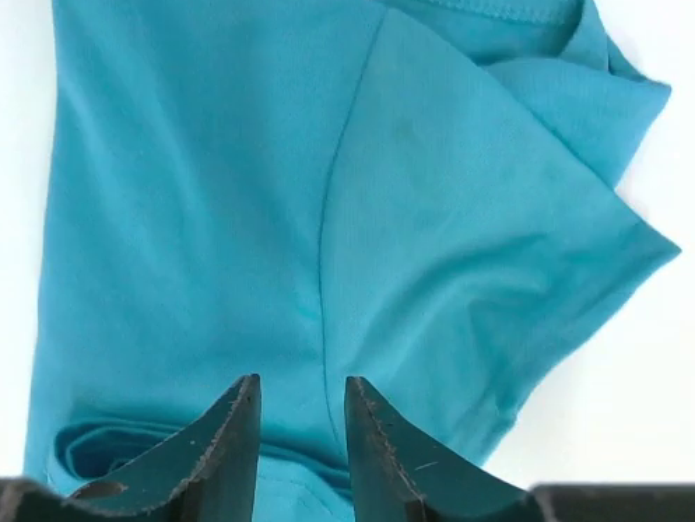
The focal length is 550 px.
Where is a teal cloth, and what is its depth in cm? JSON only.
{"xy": [316, 184], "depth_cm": 20.0}
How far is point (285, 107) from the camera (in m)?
0.196
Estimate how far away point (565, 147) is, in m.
0.194
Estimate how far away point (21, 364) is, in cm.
22.6
